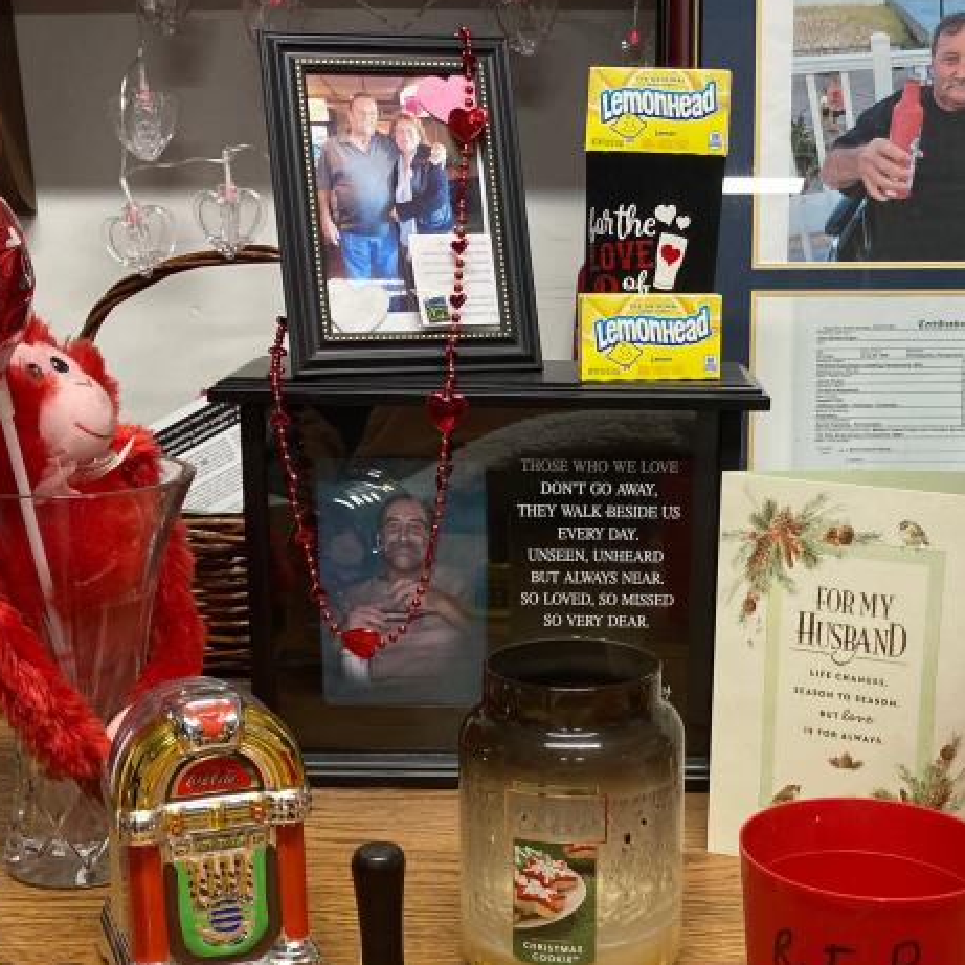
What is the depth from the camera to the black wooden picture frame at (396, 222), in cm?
113.6
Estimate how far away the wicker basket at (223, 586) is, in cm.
126.6
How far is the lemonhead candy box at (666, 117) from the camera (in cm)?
107.7
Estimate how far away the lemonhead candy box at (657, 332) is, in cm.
111.7
